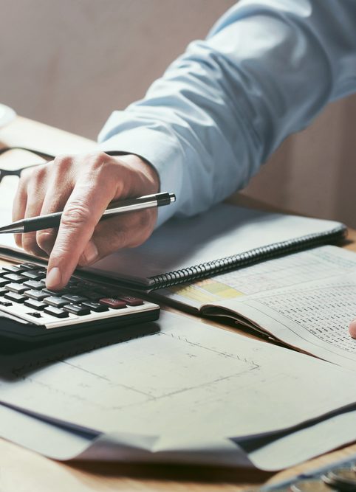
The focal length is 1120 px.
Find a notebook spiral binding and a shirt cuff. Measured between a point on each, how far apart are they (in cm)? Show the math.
Notebook spiral binding: at (247, 258), depth ≈ 96.3 cm
Shirt cuff: at (155, 157), depth ≈ 103.2 cm
Gap across the image ≈ 12.2 cm
Depth gap = 103.2 - 96.3 = 6.9 cm
Straight-line distance = sqrt(gap across the image^2 + depth gap^2) = sqrt(12.2^2 + 6.9^2) = 14.0 cm
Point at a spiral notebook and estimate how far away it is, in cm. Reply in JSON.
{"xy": [214, 246], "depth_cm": 100.2}
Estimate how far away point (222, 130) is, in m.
1.20
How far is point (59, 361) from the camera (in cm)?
75.5
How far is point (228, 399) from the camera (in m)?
0.71
